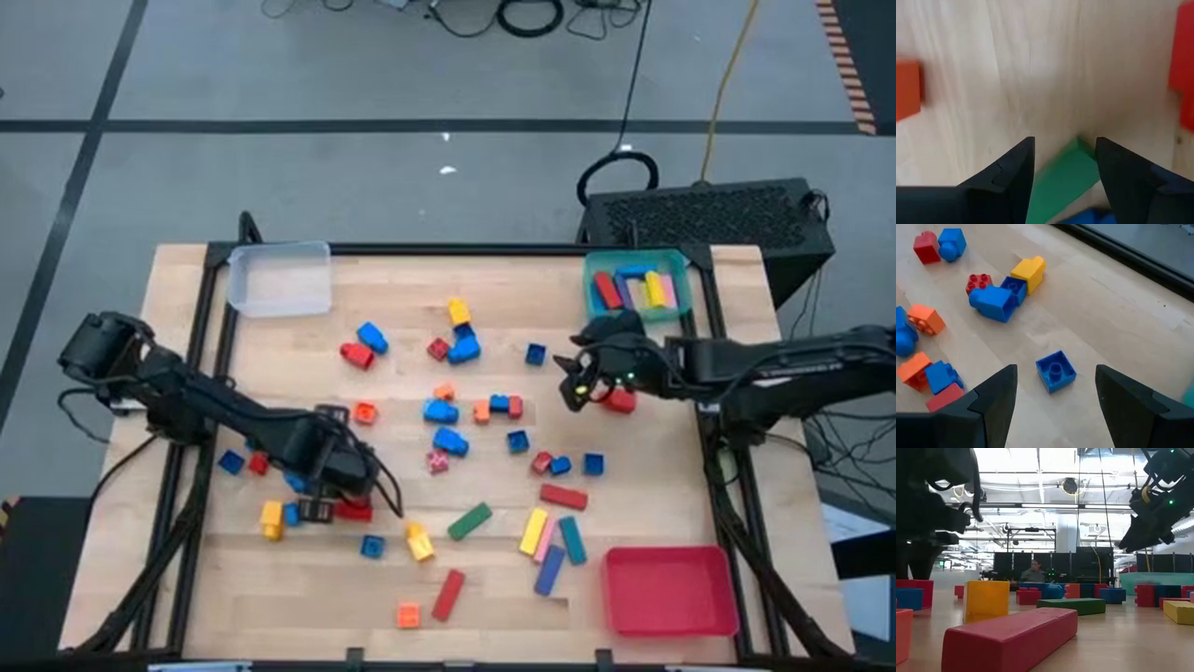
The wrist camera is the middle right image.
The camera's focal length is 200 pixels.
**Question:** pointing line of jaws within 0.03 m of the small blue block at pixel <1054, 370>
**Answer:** nope

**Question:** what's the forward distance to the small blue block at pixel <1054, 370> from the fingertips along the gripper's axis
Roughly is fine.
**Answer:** 0.09 m

